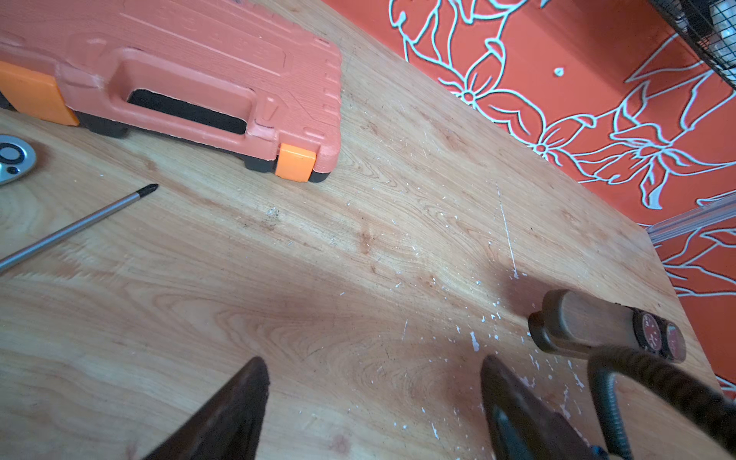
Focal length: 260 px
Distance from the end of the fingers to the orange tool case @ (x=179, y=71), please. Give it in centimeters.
25.6 centimeters in a straight line.
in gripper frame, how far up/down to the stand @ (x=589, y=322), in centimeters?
The gripper should go 12.1 centimeters down.
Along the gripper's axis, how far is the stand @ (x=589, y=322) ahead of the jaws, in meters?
It's 0.133 meters.
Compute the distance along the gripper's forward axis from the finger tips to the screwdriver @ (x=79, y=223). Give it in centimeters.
10.0 centimeters forward.
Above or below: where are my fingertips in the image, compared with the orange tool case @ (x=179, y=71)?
The fingertips appear below the orange tool case @ (x=179, y=71) in the image.
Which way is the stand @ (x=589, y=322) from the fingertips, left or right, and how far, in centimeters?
About 22.7 centimeters to the right, I think.
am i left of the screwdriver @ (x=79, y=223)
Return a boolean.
false
